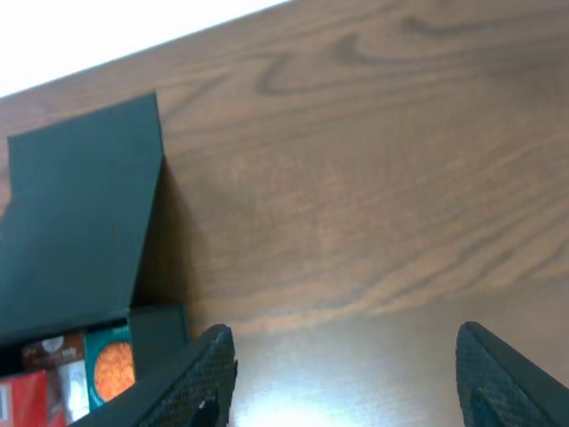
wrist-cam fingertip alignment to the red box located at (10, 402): 11.5 in to the left; 8.7 in down
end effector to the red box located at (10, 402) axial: 6.4 in
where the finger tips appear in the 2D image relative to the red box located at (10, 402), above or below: above
